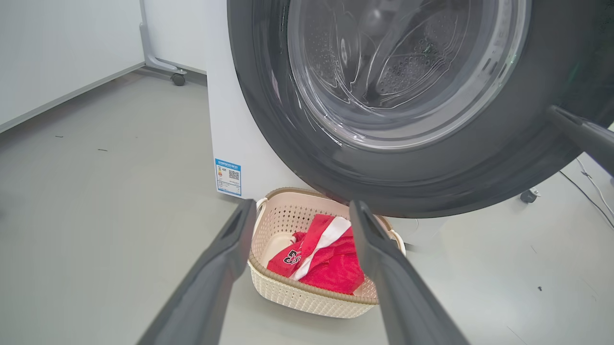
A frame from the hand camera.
1. What's the z-distance of the white washing machine from the camera in millimeters? Digits only.
480
2. Does the blue label measure less than 90mm from side to side? True or false?
true
3. Calculate the distance from the clothes to the white washing machine. Report lengths in millimeters. Digits only.
352
4. What's farther from the viewpoint: the blue label or the clothes?
blue label
